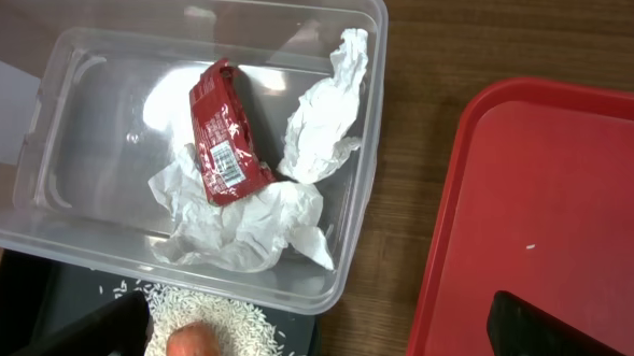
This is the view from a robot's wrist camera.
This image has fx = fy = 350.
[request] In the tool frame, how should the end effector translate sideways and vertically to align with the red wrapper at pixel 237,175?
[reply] Left 63 mm, down 36 mm.
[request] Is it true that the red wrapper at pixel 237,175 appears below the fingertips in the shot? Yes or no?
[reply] No.
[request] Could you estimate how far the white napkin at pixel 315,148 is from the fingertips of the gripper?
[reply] 171 mm.
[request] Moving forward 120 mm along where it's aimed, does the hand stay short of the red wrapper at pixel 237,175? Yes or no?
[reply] Yes.
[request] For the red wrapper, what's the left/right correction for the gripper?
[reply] Left 63 mm.
